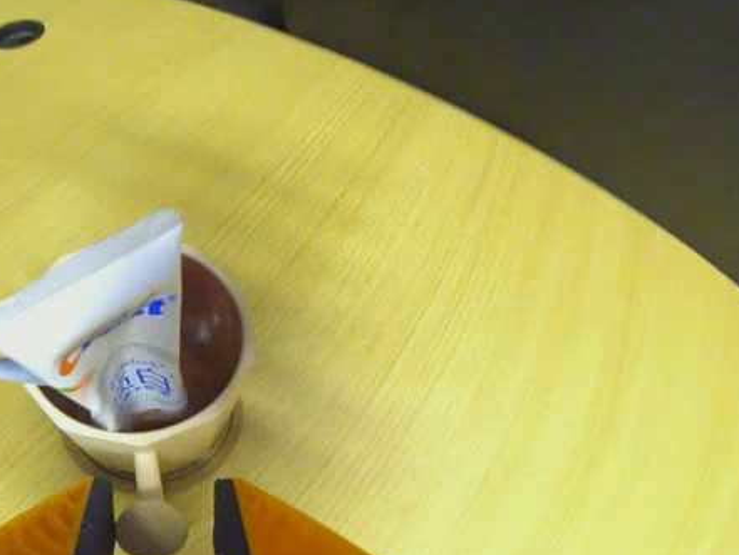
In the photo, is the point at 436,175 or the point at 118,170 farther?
the point at 436,175

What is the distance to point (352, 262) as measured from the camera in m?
0.30

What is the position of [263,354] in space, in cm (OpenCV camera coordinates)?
(-5.1, 4.4, 26.2)

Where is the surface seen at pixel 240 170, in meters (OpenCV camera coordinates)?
(-0.077, -0.075, 0.317)

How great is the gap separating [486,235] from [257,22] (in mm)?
274

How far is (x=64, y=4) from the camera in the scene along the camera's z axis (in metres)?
0.38

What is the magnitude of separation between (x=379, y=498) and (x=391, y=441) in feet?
0.11

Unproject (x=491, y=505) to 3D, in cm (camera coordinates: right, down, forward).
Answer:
(7.4, 12.9, 25.4)

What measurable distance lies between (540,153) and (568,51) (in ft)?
0.35

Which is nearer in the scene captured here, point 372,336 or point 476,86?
point 372,336

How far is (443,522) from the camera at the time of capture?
0.24 m

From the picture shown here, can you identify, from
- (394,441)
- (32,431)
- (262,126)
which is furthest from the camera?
(262,126)

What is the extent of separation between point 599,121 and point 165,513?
36.6 centimetres

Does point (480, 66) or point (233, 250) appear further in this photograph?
point (480, 66)

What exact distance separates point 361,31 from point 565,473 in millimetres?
359

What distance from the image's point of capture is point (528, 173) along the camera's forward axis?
1.265 ft

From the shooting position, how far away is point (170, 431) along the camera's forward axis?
14.2 cm

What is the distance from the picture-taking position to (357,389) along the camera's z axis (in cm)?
26.7

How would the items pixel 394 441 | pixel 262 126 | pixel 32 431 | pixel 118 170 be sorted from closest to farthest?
pixel 32 431 < pixel 394 441 < pixel 118 170 < pixel 262 126

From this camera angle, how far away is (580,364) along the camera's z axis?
312 mm

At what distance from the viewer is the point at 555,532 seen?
0.26m

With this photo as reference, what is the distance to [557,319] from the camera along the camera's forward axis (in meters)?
0.32

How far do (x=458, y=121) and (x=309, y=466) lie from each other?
0.29m
